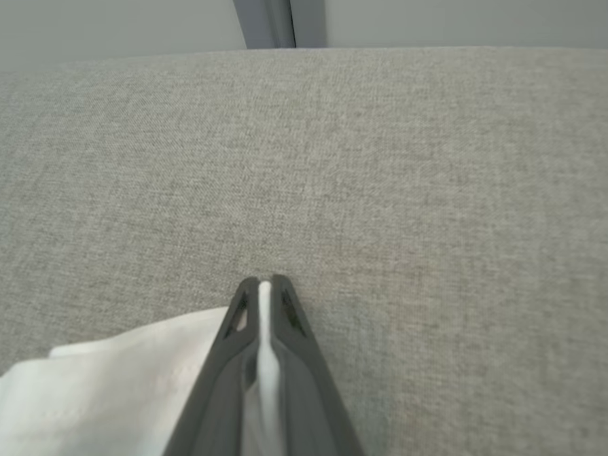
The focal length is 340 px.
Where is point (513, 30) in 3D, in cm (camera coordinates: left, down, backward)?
(-22.5, -21.2, -40.1)

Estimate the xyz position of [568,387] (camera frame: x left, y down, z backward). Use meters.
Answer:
(-0.052, 0.031, -0.069)

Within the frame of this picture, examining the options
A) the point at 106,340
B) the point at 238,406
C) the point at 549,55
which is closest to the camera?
the point at 238,406

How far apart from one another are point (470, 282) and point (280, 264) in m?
0.044

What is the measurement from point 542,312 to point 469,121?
56mm

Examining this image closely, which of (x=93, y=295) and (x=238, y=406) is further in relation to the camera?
(x=93, y=295)

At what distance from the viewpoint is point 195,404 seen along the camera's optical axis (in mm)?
58

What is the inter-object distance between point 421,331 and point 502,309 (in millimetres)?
18

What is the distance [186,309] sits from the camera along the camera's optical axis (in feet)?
0.277

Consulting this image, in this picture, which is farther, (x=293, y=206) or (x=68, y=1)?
(x=68, y=1)

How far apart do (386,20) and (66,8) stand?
0.420 m

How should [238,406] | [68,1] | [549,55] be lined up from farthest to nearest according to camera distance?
[68,1] > [549,55] > [238,406]

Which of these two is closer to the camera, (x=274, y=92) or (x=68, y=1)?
(x=274, y=92)

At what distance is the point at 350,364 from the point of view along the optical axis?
0.074 metres

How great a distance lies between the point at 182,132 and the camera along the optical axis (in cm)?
11.5

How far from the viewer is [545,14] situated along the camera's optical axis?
1.243 ft

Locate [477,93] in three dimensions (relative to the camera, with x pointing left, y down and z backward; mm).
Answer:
(-52, -40, -111)

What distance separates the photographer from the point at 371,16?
411 mm

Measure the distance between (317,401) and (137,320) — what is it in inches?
2.10

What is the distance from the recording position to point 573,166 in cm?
9.4

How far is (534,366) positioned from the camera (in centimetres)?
7.1

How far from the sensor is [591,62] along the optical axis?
114 millimetres

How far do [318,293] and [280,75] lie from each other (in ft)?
0.276
